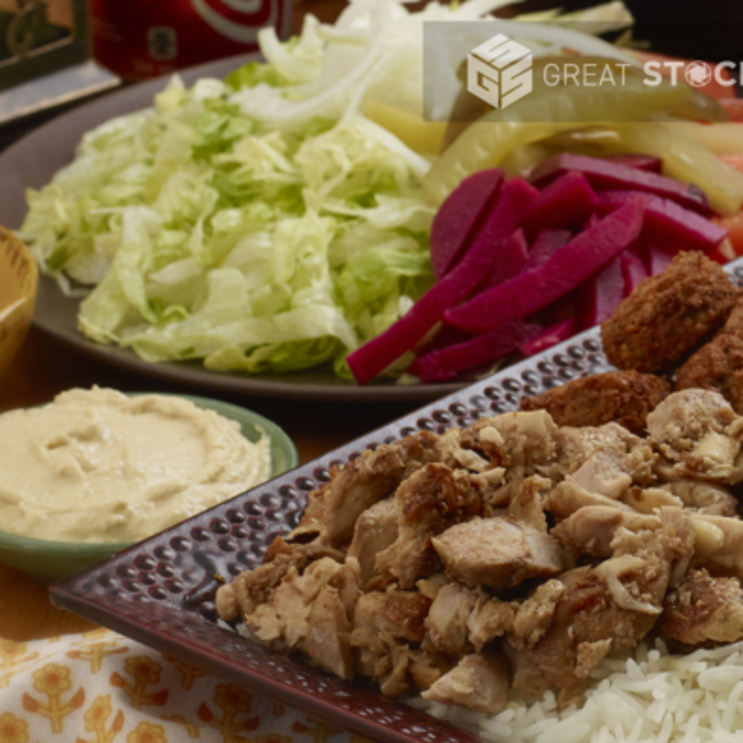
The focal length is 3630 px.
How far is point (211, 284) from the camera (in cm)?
100.6
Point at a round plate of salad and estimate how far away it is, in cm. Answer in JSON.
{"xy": [394, 200], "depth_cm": 105.0}
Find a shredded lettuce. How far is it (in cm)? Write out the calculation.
Pixel: (266, 194)
Edges: (81, 322), (616, 6)
Size in pixels = √((616 - 81)² + (322 - 6)²) = 621 px
Actual size ≈ 17.7 cm
Distance from the camera = focal length · actual size / size in pixels = 3630 · 17.7 / 621 = 103.5 cm
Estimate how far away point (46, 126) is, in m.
1.078
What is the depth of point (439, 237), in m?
1.014
